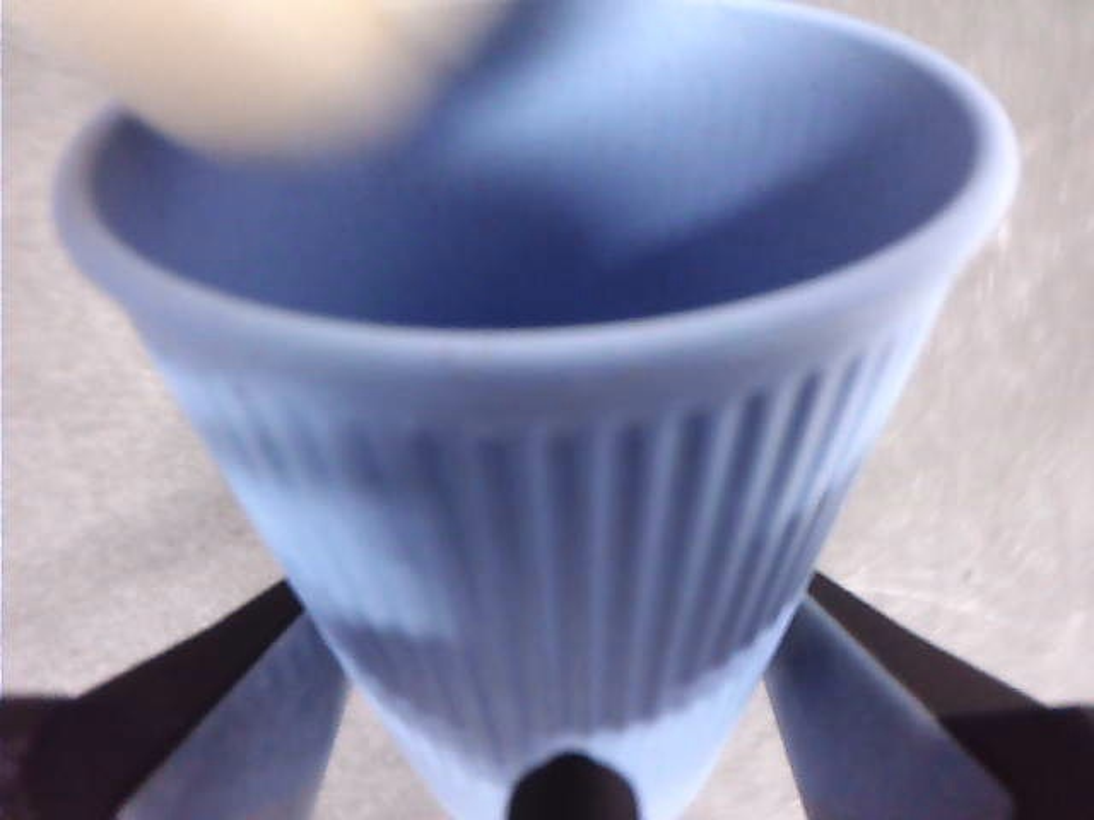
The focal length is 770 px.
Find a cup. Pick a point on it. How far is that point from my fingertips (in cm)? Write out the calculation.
Where the fingertips would meet: at (559, 556), depth: about 13.4 cm
Cup: at (541, 374), depth: about 4.8 cm
Ahead = object depth - fingertip depth = 4.8 - 13.4 = -8.6 cm
Right of the fingertips: about -0.1 cm
Down from the fingertips: about -2.8 cm
Distance = sqrt(ahead^2 + right^2 + down^2) = sqrt((-8.6)^2 + (-0.1)^2 + (-2.8)^2) = 9.0 cm
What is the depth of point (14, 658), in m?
0.175
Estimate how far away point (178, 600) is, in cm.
19.3
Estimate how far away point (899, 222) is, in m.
0.077
